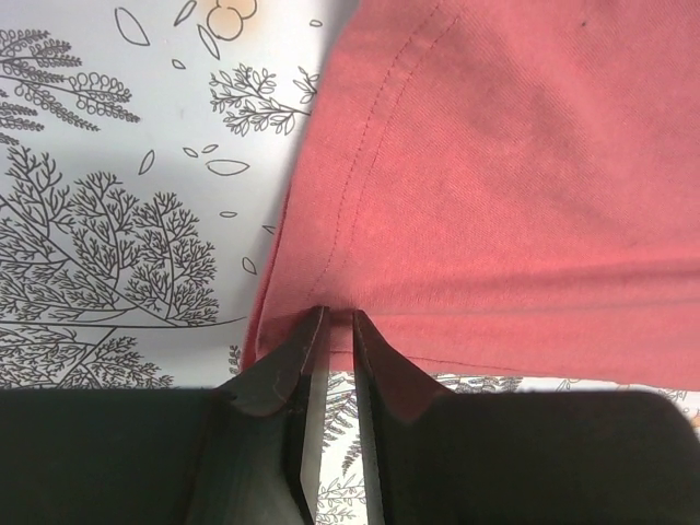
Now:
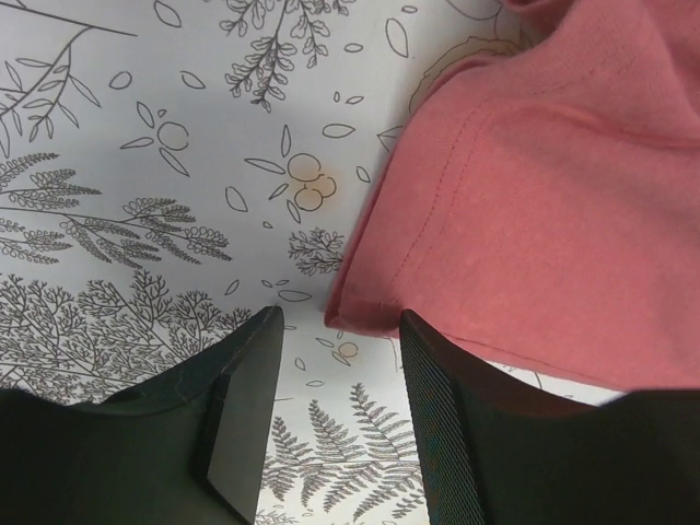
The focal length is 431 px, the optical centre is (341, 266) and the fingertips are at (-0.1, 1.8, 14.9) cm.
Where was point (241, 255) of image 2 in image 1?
[150, 112]
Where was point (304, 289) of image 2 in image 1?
[238, 156]
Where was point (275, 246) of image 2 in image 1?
[192, 96]
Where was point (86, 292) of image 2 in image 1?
out of view
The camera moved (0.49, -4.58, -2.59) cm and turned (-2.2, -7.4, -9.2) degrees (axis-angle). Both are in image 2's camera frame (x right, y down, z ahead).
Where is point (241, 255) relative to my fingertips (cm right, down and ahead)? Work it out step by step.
Same point in image 1: (150, 112)
Lens distortion: small
Corrected for the turn = (150, 112) rotated by (2.2, 7.4, 9.2) degrees = (238, 77)
Parallax in y = 77 − 255 = -178 px
Pixels from centre = 77 − 266 = -189 px
Depth = (focal length × move down − pixels from centre × move ahead) / parallax = (431 × (-4.58) − (-189) × (-2.59)) / (-178) = (-1973.98 − 489.51) / (-178) = -2463.49 / (-178) = 13.8 cm
Right of the camera = (x − centre x) × depth / focal length = (241 − 341) × 13.8 / 431 = -3.2 cm
Down from the camera = (y − centre y) × depth / focal length = (255 − 266) × 13.8 / 431 = -0.4 cm
From the fingertips = (right, down, depth) − fingertips = (-3.2, -0.4, 13.8) − (-0.1, 1.8, 14.9) = (-3.1, -2.2, -1.1) cm
Would closing now pinch that exact spot? no
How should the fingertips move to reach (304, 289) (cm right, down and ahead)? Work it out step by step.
Same point in image 1: (238, 156)
Lens distortion: small
Corrected for the turn = (238, 156) rotated by (2.2, 7.4, 9.2) degrees = (314, 130)
Parallax in y = 130 − 289 = -159 px
Pixels from centre = 130 − 266 = -136 px
Depth = (focal length × move down − pixels from centre × move ahead) / parallax = (431 × (-4.58) − (-136) × (-2.59)) / (-159) = (-1973.98 − 352.24) / (-159) = -2326.22 / (-159) = 14.6 cm
Right of the camera = (x − centre x) × depth / focal length = (304 − 341) × 14.6 / 431 = -1.3 cm
Down from the camera = (y − centre y) × depth / focal length = (289 − 266) × 14.6 / 431 = 0.8 cm
From the fingertips = (right, down, depth) − fingertips = (-1.3, 0.8, 14.6) − (-0.1, 1.8, 14.9) = (-1.2, -1.0, -0.3) cm
Would closing now pinch that exact spot? maybe
